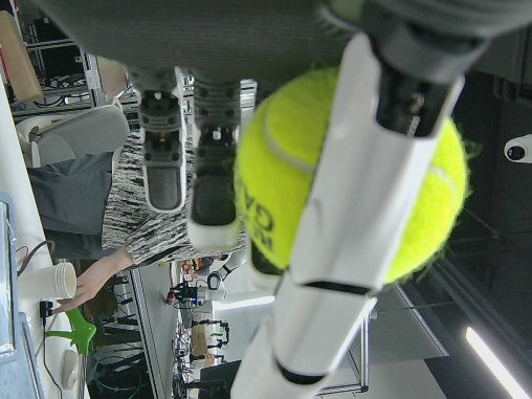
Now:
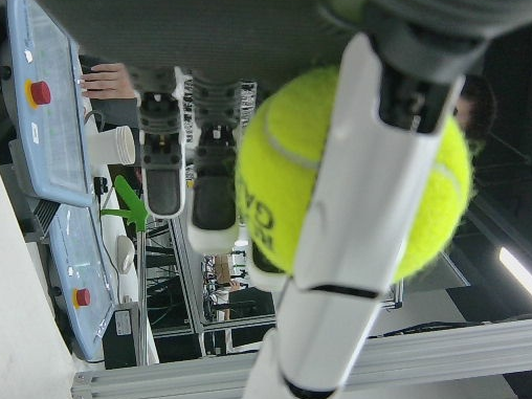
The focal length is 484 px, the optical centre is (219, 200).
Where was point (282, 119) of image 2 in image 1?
moved
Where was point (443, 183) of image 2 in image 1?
moved
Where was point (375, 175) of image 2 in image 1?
moved
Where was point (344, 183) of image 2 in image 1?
moved
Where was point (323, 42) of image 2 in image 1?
on the gripper
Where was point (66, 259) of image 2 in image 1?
out of view
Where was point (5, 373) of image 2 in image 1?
out of view
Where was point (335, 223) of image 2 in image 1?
moved
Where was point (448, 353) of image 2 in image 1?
out of view
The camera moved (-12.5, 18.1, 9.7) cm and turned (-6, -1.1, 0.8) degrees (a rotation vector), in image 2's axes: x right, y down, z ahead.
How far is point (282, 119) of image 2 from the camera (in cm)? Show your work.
Same point in image 1: it moved, so can't triangulate
Estimated depth ≈ 10.0 cm
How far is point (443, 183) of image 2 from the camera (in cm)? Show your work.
Same point in image 1: it moved, so can't triangulate
Estimated depth ≈ 9.4 cm
